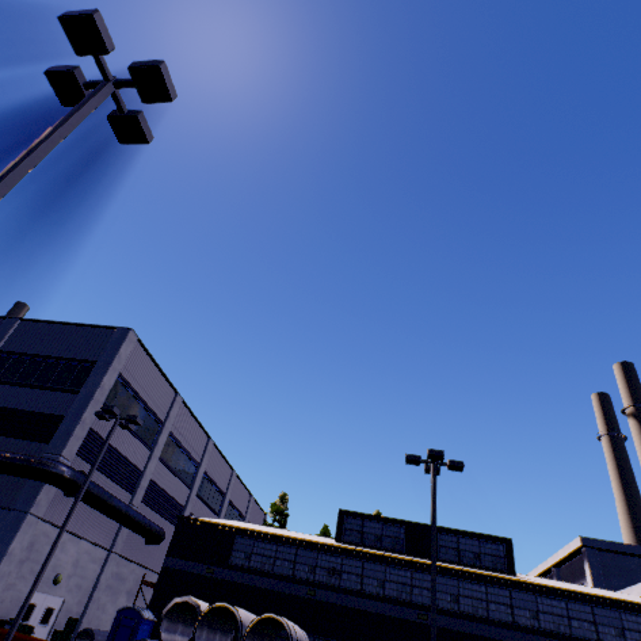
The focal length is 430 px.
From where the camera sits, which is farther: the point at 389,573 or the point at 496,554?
the point at 496,554

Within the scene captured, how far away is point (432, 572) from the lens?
17365mm

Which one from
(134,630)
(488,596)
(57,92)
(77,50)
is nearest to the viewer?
(77,50)

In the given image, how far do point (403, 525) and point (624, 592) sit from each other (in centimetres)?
1925

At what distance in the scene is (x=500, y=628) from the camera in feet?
78.6

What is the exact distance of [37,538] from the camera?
20903 mm

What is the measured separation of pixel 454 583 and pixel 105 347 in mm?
23478

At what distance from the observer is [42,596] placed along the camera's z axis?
21877mm

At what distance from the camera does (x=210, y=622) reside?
20.3m

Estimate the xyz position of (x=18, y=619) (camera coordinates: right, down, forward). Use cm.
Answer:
(-1174, 1142, 1786)

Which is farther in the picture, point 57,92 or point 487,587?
point 487,587

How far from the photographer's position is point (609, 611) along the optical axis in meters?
24.0

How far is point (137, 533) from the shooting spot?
2721 cm

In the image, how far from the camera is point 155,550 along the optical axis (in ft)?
104

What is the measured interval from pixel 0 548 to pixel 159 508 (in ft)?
42.8

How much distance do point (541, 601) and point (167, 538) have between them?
24.3 metres

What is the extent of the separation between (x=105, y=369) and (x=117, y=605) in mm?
14876

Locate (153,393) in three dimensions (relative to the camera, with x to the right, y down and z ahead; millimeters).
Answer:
(-11122, 4642, 29213)

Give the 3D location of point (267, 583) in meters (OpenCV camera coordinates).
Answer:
(-3.04, 14.56, 26.10)

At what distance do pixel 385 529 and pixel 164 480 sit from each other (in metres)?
15.6

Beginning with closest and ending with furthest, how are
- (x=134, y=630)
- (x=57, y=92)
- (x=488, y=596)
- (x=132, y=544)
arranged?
(x=57, y=92)
(x=134, y=630)
(x=488, y=596)
(x=132, y=544)

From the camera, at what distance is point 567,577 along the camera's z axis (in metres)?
49.1
